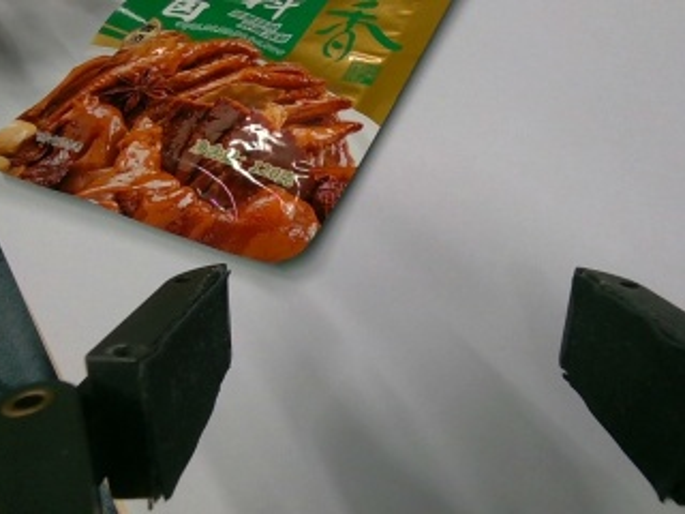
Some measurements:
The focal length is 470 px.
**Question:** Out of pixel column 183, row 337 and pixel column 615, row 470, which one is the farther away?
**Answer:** pixel column 615, row 470

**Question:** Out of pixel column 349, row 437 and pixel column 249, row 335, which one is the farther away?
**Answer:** pixel column 249, row 335

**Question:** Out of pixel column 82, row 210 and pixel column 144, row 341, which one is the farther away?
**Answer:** pixel column 82, row 210

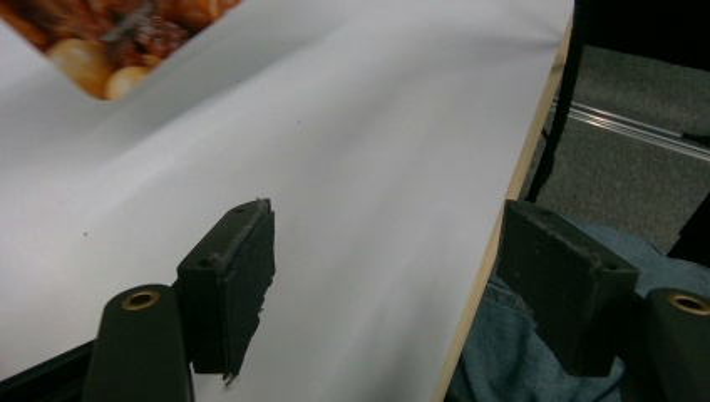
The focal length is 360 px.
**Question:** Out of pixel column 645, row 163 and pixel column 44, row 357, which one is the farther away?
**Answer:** pixel column 645, row 163

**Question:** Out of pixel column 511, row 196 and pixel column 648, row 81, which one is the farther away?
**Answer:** pixel column 648, row 81

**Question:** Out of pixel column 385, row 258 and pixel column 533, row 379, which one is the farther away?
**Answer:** pixel column 533, row 379

